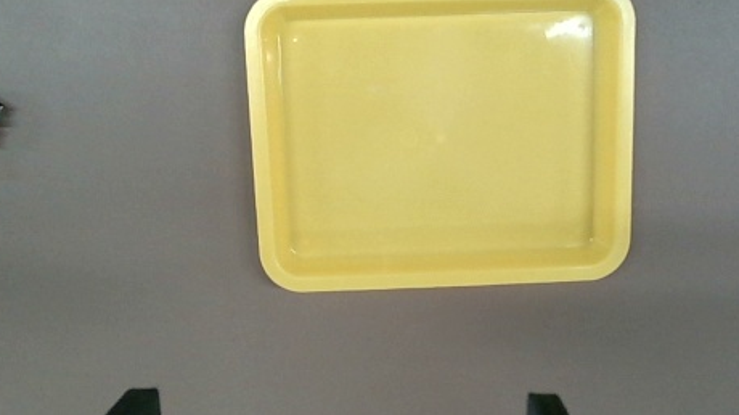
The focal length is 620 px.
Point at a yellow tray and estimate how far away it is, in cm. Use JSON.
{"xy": [442, 127], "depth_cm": 56.7}
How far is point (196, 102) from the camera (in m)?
0.562
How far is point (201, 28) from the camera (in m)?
0.553
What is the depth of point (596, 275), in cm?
56.2
